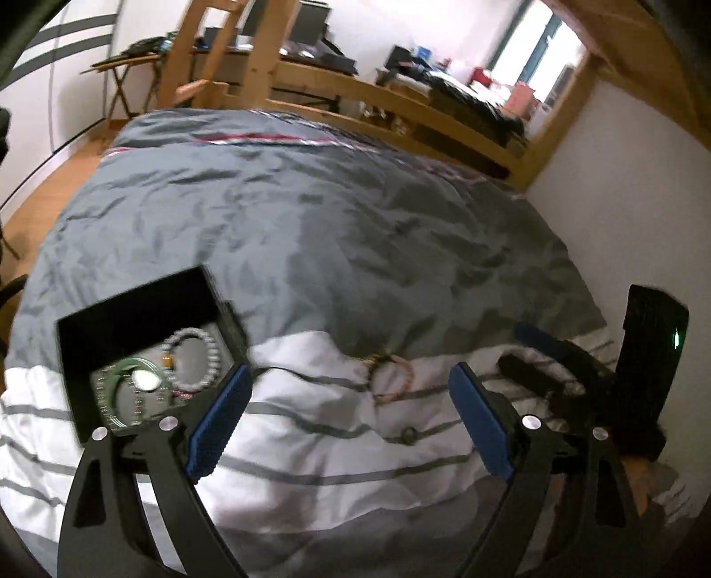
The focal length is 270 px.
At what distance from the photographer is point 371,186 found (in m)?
0.540

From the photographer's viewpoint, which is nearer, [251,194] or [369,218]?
[251,194]

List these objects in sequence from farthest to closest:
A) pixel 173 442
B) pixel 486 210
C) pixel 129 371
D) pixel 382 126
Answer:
pixel 382 126
pixel 486 210
pixel 129 371
pixel 173 442

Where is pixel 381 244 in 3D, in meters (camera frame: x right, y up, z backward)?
(0.048, 0.083, -0.441)

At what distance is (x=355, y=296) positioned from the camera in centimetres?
33.0

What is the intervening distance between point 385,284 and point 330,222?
5.23 inches

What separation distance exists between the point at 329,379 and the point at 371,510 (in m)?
0.131

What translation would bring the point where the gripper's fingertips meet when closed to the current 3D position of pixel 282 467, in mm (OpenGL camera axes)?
(-48, -83, -27)

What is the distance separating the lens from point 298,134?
1.742 ft

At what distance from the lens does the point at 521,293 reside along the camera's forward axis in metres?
0.502

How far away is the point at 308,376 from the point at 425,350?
180mm

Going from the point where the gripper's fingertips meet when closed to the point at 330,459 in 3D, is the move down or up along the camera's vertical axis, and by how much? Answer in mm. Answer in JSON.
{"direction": "down", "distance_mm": 112}

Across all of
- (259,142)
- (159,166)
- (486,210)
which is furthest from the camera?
(486,210)

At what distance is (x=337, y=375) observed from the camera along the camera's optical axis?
0.798ft

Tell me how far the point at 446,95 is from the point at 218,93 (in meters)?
0.794

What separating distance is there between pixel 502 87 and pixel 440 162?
113.2 cm

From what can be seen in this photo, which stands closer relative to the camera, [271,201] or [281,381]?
[281,381]

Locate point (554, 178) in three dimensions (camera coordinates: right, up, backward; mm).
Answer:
(841, 491, -834)

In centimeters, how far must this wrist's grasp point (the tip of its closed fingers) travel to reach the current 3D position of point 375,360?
19.3

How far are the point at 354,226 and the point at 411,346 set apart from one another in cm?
21.5

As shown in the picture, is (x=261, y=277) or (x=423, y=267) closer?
(x=261, y=277)

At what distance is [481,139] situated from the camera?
841 mm

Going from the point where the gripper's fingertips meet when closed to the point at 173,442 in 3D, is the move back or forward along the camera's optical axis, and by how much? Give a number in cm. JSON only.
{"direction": "back", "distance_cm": 7.4}

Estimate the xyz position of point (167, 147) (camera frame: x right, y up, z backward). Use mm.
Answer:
(-376, 300, -400)

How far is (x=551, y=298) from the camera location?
538 millimetres

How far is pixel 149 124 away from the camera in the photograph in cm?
39.5

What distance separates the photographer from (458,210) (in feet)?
1.901
